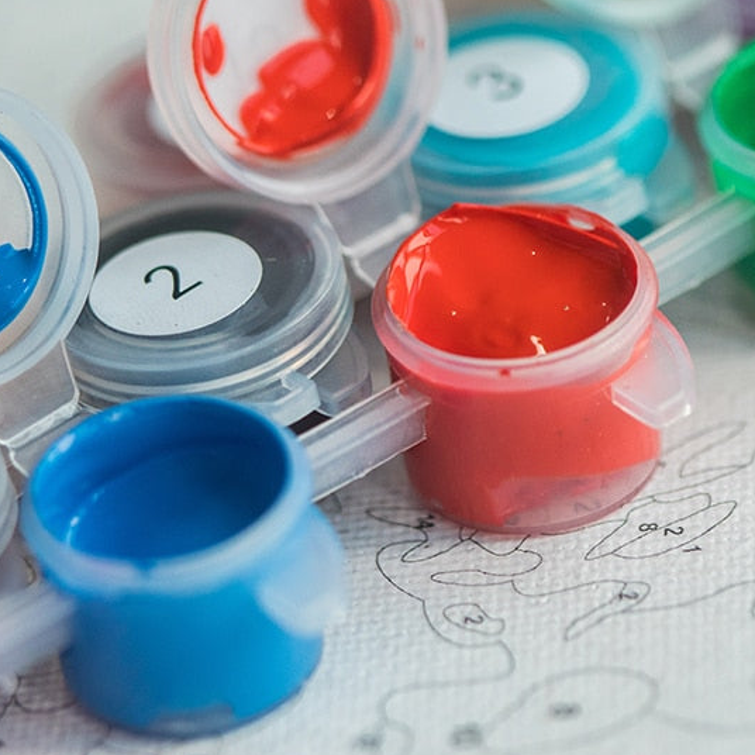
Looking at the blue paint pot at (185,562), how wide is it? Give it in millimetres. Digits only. 25
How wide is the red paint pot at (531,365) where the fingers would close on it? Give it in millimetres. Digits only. 20
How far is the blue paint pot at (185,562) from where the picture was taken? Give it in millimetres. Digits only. 182
